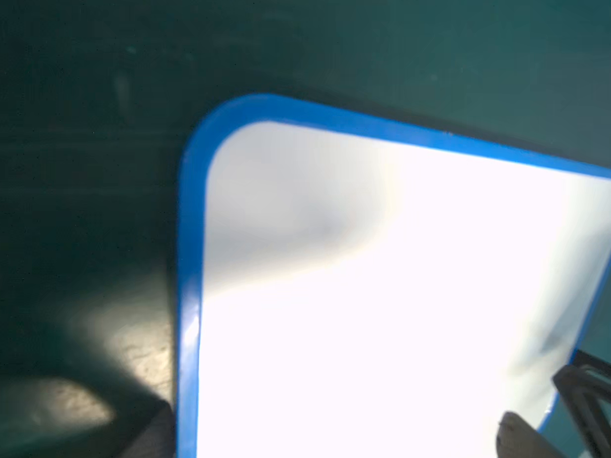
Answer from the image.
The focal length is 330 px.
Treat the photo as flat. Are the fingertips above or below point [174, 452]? above
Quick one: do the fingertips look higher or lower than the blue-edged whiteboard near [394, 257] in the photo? lower
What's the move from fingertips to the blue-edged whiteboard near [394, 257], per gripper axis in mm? 22 right, 21 up, 42 forward
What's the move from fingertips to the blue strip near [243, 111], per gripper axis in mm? 22 left, 74 up, 20 forward
